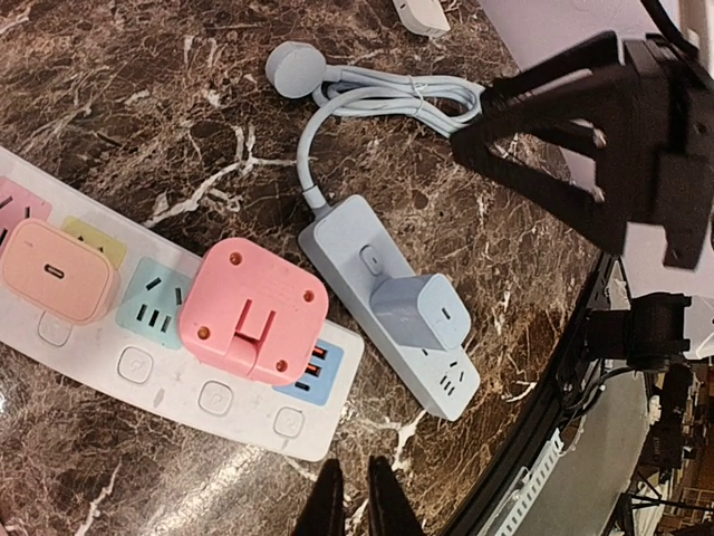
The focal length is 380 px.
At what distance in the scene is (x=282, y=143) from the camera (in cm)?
23.4

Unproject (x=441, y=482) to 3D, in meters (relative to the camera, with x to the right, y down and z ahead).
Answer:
(0.079, 0.180, 0.283)

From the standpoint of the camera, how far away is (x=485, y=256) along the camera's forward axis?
1.084 feet

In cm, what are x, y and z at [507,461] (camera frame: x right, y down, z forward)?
(16.2, 19.5, 33.2)

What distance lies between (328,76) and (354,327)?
16.7 centimetres

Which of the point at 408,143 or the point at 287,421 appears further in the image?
the point at 408,143

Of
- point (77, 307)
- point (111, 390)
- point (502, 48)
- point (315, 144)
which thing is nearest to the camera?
point (77, 307)

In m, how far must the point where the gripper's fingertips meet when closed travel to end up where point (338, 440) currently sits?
0.156

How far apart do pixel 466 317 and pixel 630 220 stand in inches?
4.55

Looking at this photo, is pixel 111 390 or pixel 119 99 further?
pixel 119 99

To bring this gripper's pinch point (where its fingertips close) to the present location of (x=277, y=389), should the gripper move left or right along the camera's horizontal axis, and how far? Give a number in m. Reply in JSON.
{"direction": "left", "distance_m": 0.038}

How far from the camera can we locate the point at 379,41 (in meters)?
0.288

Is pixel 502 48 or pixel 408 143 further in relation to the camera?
pixel 502 48

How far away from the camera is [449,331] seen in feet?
0.658

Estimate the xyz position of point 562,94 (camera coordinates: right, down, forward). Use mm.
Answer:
(70, -57, 102)

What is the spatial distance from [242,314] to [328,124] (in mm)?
151

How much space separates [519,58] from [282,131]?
43.8cm

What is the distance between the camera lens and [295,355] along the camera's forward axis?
0.580 ft

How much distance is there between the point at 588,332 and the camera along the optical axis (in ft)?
1.326

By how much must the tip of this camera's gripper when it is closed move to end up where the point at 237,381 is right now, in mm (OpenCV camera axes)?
(-56, 1, 84)

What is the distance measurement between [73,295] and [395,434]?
230 millimetres

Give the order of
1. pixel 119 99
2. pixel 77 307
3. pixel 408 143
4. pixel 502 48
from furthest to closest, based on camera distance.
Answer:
pixel 502 48 → pixel 408 143 → pixel 119 99 → pixel 77 307

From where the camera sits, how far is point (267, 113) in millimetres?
229

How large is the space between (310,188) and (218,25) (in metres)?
0.135

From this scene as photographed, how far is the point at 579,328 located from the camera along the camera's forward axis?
40.8 centimetres

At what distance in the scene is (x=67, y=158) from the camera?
0.535 ft

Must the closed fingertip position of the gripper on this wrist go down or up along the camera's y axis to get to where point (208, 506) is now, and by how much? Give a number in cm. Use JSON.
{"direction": "down", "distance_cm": 8.6}
